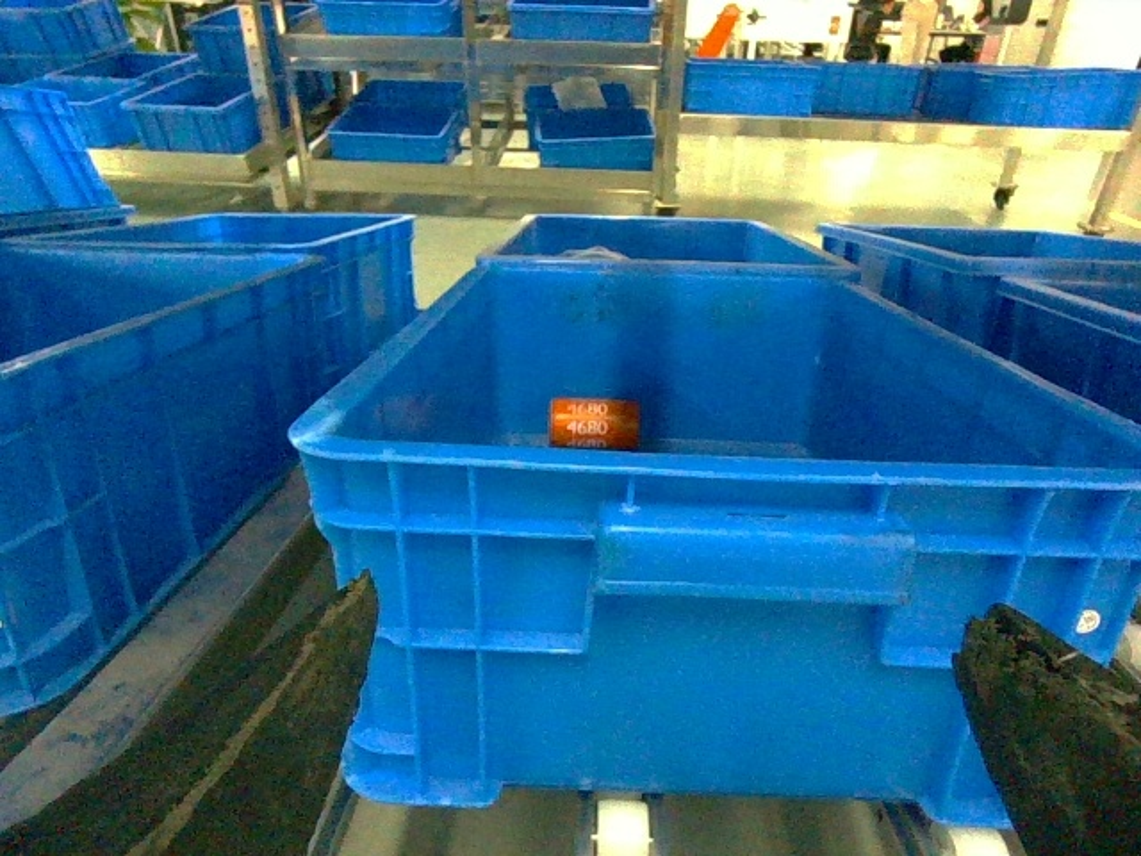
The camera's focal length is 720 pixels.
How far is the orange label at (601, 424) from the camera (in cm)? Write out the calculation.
Real size: about 7.6 cm
Edge pixels: (549, 424), (639, 424)
Size in pixels = 639 - 549 = 90 px
Depth = focal length * real size / size in pixels = 720 * 7.6 / 90 = 60.8 cm
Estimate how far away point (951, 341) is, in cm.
41.1
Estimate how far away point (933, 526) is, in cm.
24.5
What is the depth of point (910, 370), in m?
0.458
